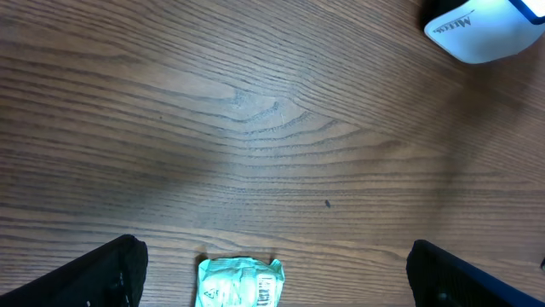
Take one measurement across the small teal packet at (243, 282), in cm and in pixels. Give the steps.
Physical size ≈ 7.6 cm
Edges: (197, 282), (283, 282)
Apparent size = 283 - 197 = 86 px
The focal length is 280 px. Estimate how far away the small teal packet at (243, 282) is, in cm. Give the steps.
Depth = focal length · physical size / apparent size = 280 · 7.6 / 86 = 24.7 cm
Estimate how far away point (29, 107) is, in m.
0.183
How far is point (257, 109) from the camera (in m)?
0.238
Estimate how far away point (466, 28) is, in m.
0.253
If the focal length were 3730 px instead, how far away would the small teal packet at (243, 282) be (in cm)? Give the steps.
Depth = focal length · physical size / apparent size = 3730 · 7.6 / 86 = 329.6 cm
